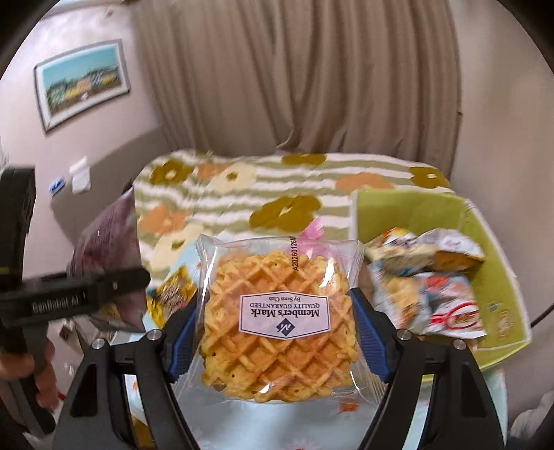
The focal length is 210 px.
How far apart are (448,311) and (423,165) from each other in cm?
117.3

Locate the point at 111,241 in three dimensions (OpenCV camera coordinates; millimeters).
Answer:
(-127, 4, 124)

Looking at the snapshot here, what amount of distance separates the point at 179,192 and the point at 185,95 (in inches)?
34.13

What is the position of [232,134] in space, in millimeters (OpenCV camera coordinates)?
(-357, -788, 1486)

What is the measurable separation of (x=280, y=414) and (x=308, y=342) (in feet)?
0.761

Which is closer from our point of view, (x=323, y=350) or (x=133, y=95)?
(x=323, y=350)

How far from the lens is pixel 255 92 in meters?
1.193

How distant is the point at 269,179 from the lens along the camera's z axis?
1129mm

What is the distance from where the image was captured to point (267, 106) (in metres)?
1.264

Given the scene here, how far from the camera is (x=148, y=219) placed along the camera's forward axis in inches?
35.18

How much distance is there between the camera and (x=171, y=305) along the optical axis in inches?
13.21

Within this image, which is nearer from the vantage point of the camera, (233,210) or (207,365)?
(207,365)

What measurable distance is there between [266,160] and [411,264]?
3.771 ft

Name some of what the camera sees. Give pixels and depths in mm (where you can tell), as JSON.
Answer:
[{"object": "clear-wrapped waffle", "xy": [277, 318]}, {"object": "flowered green-striped blanket", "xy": [277, 187], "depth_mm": 1048}, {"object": "green box", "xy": [492, 249]}]

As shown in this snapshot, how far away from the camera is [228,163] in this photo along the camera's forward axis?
1.408 metres

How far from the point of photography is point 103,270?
11.4 centimetres

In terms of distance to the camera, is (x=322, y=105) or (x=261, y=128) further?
(x=261, y=128)

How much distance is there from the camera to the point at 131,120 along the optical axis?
3.738 ft
